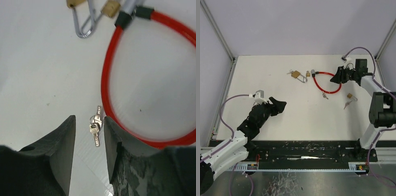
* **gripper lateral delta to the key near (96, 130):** right 1 cm
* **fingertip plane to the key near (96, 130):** 5 cm
